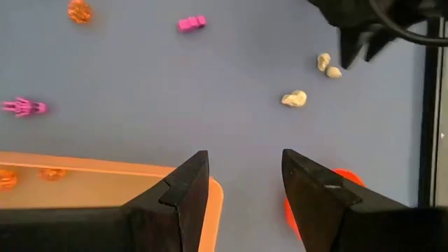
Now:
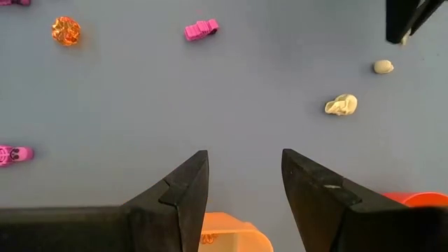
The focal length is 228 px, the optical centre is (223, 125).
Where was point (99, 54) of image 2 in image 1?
[105, 34]
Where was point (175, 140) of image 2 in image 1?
[161, 111]
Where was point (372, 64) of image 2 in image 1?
[324, 69]
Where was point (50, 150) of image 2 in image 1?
[61, 107]
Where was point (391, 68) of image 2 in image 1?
[340, 75]
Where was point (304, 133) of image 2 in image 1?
[263, 117]
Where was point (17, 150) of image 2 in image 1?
[37, 105]
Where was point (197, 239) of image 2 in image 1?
on the gripper
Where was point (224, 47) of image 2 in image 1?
[208, 41]
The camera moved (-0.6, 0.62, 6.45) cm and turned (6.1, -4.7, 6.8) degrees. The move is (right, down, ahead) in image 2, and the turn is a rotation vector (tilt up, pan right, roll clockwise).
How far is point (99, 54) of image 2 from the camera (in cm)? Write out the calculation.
Same point in image 1: (105, 34)
Lens distortion: small
Corrected for the turn = (105, 34) rotated by (-6.1, 4.7, -6.8) degrees = (123, 76)
Disparity in x = 123 - 99 = 24 px
Pixels from centre = 123 - 223 = -100 px
Depth = (focal length · move right - pixels from centre · move ahead) / disparity = (228 · (-0.6) - (-100) · 6.45) / 24 = (-136.8 - (-645)) / 24 = 508.2 / 24 = 21.2 cm
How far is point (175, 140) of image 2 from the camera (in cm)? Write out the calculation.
Same point in image 1: (161, 111)
Lens distortion: small
Corrected for the turn = (161, 111) rotated by (-6.1, 4.7, -6.8) degrees = (181, 142)
Disparity in x = 181 - 175 = 6 px, too small to triangulate
Estimated depth ≈ 21.2 cm
